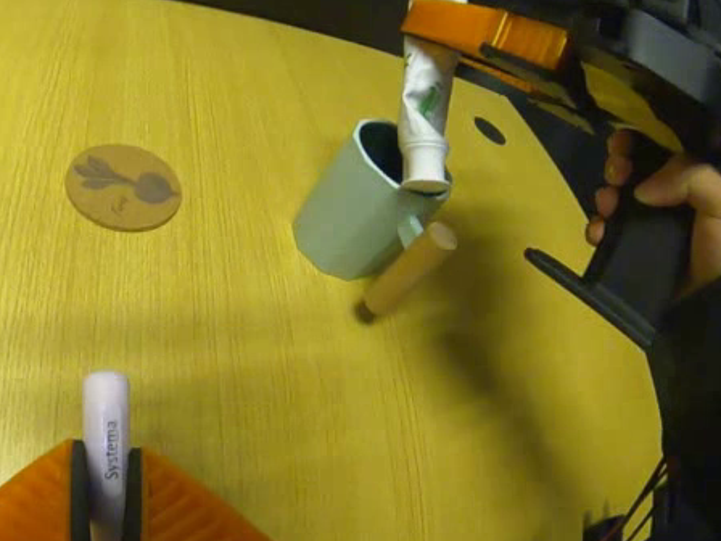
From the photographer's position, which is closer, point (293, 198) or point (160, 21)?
point (293, 198)

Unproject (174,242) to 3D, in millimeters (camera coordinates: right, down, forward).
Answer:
(-118, -20, 312)

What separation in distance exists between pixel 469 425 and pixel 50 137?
1.263 feet

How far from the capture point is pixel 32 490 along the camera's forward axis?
9.5 centimetres

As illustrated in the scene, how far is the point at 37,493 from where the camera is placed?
0.094m

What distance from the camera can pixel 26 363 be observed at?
213mm

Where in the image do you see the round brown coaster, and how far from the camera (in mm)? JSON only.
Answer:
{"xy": [123, 187], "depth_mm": 313}

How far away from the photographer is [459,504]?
0.316m

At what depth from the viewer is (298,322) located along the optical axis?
0.324 metres

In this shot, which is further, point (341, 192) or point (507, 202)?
point (507, 202)

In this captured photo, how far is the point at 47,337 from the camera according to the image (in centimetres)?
22.8

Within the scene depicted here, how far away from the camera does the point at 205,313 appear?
0.963ft

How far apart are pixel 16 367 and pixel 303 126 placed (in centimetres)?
34.8

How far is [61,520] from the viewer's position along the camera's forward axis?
0.087 meters

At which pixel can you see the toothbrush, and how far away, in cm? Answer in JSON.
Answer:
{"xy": [105, 433], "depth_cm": 12.4}

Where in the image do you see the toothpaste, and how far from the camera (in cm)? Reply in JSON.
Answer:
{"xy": [427, 94], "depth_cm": 26.9}

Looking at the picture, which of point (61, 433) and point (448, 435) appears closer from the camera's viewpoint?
point (61, 433)

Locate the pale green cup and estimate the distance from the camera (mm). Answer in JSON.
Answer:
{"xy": [358, 206], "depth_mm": 311}

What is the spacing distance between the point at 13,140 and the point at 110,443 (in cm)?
28.7

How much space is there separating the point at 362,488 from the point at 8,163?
1.083 feet

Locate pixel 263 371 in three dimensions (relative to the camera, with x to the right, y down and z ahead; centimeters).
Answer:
(-5.4, 6.6, 29.2)
